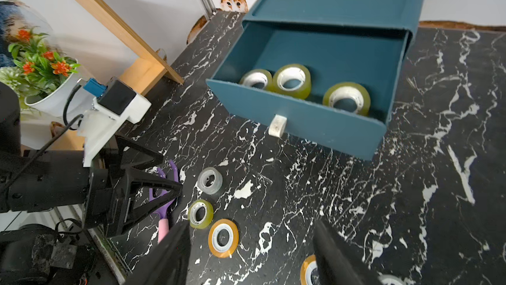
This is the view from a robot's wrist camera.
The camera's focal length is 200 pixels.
(1) What distance along the pointing axis separates the jaws from the yellow-green tape roll at (x=197, y=223)? In inches, please. Round it. Just the number.
Solution: 7
(2) What's the remaining forward stroke to the stored roll at (x=291, y=74)? In inches, please. Round it. Just the number.
Solution: 8
(3) the move, not forward, that aims the claw at the stored roll at (x=291, y=74)? In inches, please. Round it. Just the number. Count right and up as positive.
Solution: (2, 1)
(4) Side of the yellow-green tape roll at (x=197, y=223) with respect to the end effector: left or right?
Solution: left
